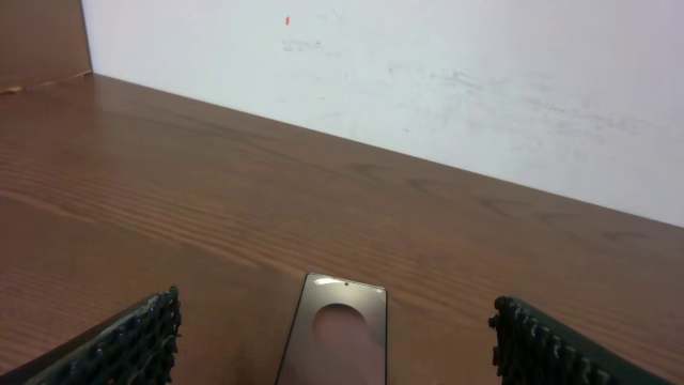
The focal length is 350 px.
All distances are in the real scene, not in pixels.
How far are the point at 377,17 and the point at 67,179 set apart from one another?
0.448m

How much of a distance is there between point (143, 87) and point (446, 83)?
20.55 inches

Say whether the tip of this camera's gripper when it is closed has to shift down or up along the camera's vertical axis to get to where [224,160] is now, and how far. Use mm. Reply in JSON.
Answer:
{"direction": "up", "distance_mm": 76}

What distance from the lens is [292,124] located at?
617mm

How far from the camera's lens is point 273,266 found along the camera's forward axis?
1.070 ft

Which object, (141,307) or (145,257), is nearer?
(141,307)

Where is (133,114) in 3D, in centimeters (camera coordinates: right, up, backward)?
(-31.8, 11.7, -51.8)

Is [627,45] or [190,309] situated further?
[627,45]

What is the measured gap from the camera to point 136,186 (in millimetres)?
380

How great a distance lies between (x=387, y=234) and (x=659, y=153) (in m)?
0.508

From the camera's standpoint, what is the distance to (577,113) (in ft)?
1.804

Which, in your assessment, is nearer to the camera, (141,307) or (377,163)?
(141,307)

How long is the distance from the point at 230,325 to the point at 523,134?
1.753 feet

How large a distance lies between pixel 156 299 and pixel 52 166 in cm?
40.0

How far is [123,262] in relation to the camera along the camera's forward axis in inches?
11.50

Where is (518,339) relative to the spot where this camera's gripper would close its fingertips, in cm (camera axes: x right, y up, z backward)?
(4.7, -0.5, 0.4)

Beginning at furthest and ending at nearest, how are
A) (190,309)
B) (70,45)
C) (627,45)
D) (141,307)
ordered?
(70,45)
(627,45)
(190,309)
(141,307)

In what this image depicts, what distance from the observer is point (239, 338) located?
0.258 m

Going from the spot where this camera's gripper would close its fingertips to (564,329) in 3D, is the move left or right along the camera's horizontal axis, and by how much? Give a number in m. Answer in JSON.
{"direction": "right", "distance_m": 0.051}

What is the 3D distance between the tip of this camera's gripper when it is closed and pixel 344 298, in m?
0.221

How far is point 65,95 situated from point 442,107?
58.9cm

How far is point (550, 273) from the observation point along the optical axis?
1.354 feet

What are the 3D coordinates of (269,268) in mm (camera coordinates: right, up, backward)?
(-70, -71, -323)

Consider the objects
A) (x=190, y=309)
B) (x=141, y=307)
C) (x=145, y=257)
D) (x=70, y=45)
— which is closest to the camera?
(x=141, y=307)

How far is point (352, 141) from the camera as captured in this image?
24.17 inches

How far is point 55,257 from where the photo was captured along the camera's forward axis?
0.923 ft

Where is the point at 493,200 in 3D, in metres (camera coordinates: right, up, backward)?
(0.232, -0.012, -0.541)
